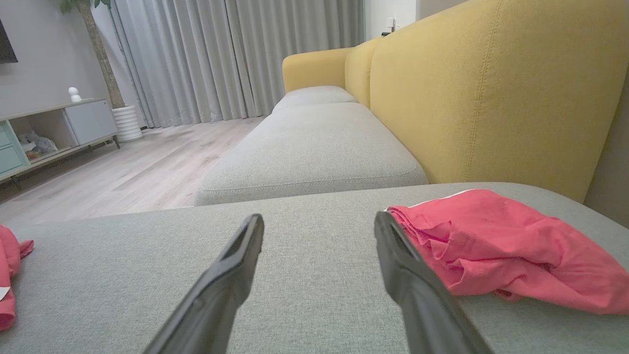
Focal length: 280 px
Find the depth of the yellow backrest located at x=494, y=88. In cm, please.
Roughly 50.7cm.

Which is farther out, point x=354, y=132 or point x=553, y=210?
Point x=354, y=132.

So how far away from us is point x=68, y=210 in this picture, in cm?
Roughly 143.6cm.

Depth estimate for point x=365, y=20, please. In cm, please.
Roughly 313.9cm.

Find the depth of point x=80, y=24. In cm, please.
Roughly 278.6cm.

Let me check the distance from point x=449, y=264 to the yellow backrest located at x=494, y=88. In cm, please.
Roughly 43.5cm.

